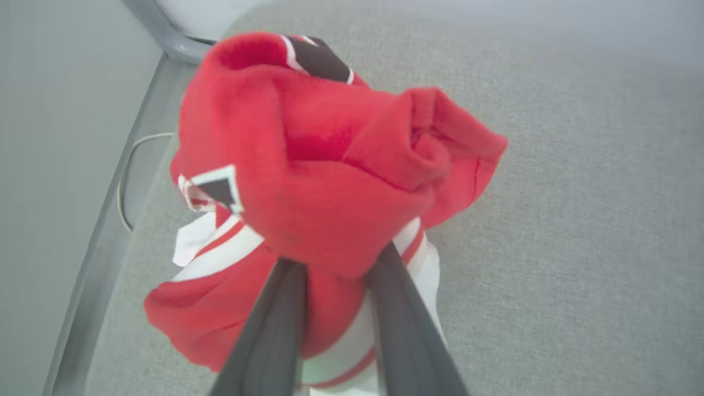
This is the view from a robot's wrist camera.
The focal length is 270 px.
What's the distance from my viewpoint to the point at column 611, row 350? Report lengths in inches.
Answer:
7.0 in
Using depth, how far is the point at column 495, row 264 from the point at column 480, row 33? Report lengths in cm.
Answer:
22.4 cm
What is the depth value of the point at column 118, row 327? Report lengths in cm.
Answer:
20.4 cm
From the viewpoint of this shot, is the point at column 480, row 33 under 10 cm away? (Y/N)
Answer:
N
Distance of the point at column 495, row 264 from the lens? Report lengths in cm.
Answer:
19.5 cm
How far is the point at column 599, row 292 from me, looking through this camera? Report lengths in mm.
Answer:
188 mm
